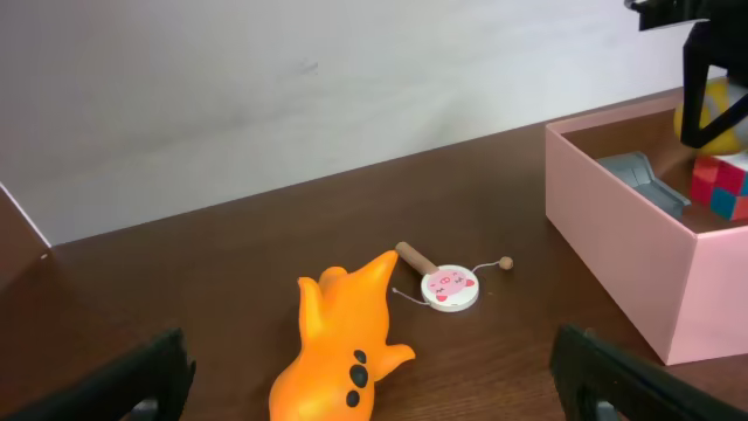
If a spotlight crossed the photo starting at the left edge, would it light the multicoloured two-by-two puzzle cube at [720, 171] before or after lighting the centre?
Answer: after
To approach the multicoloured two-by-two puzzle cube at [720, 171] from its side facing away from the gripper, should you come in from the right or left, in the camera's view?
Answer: right
